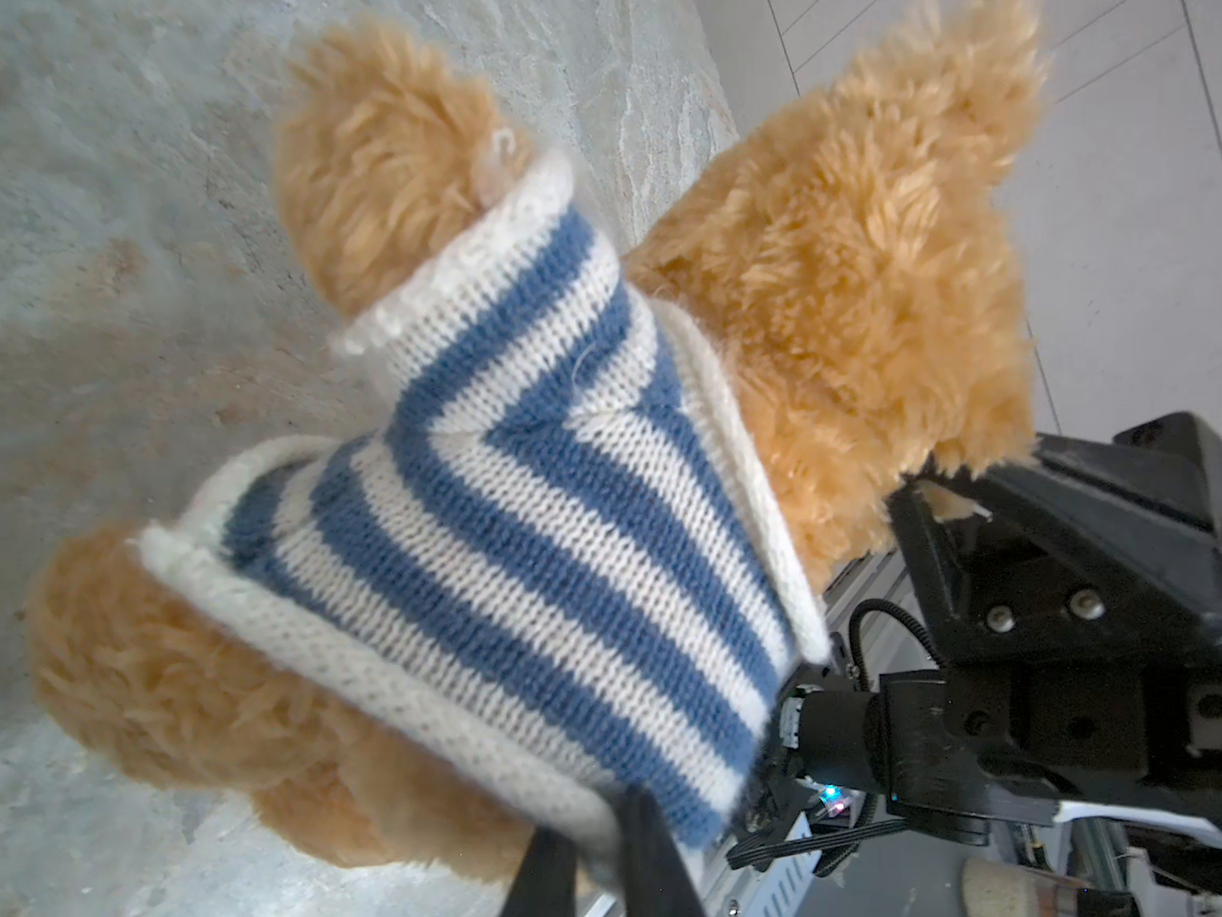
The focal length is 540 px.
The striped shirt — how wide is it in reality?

Somewhere near 90 mm.

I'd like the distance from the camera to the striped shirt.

I'd say 85 mm.

